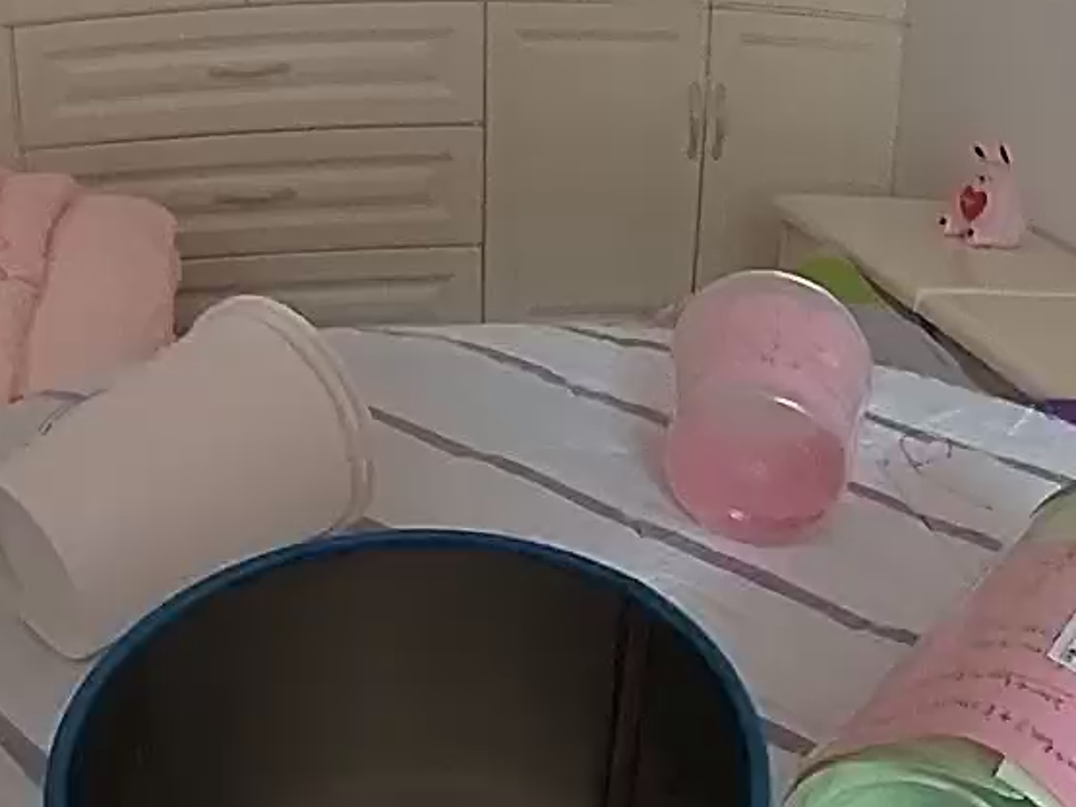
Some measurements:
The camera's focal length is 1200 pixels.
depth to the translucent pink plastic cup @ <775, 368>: 32.8 centimetres.
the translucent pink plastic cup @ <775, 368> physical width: 5.5 centimetres.
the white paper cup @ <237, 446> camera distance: 30.1 centimetres.
